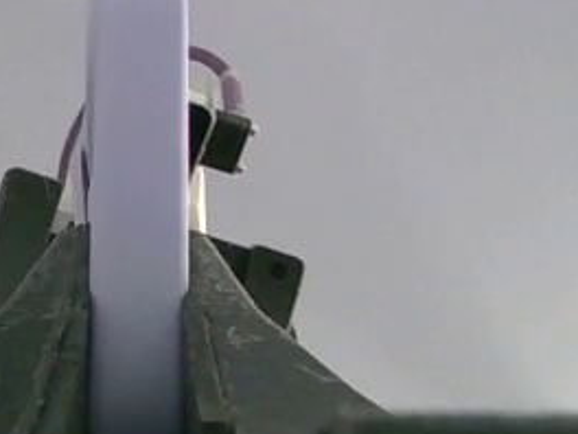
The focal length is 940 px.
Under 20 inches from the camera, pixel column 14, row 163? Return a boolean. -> False
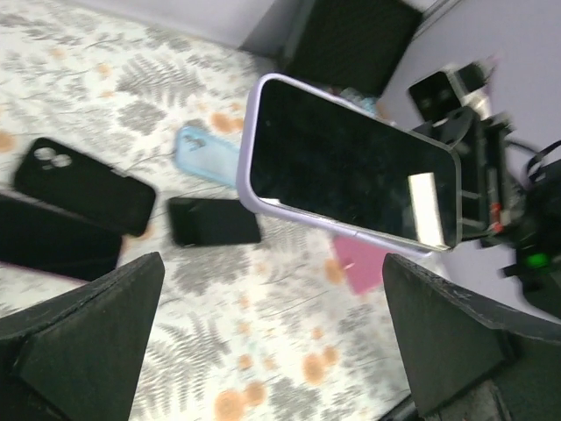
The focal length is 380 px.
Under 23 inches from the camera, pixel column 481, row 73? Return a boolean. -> True
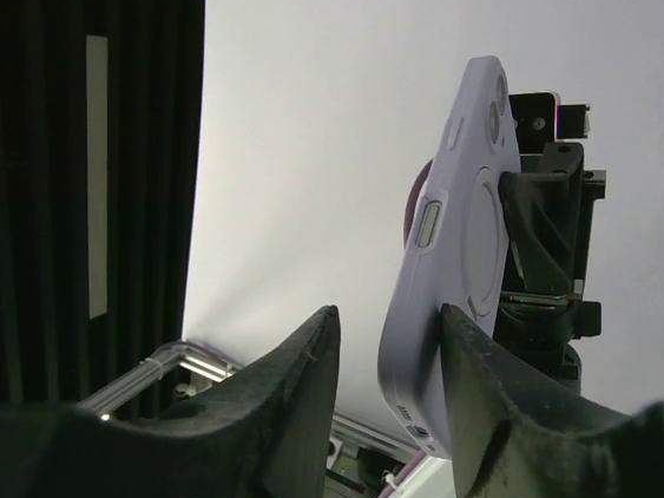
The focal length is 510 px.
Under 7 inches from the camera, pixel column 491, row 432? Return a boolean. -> True
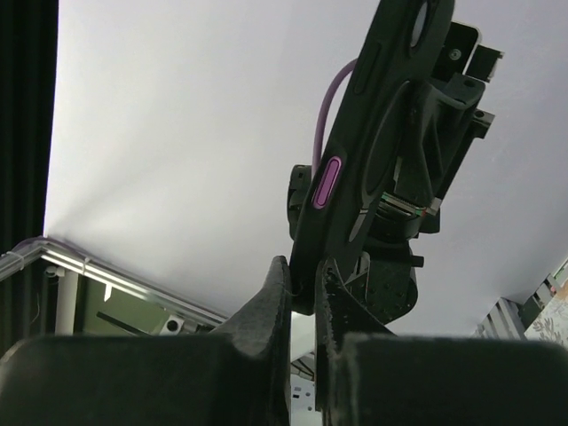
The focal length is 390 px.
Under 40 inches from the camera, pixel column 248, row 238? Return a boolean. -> True
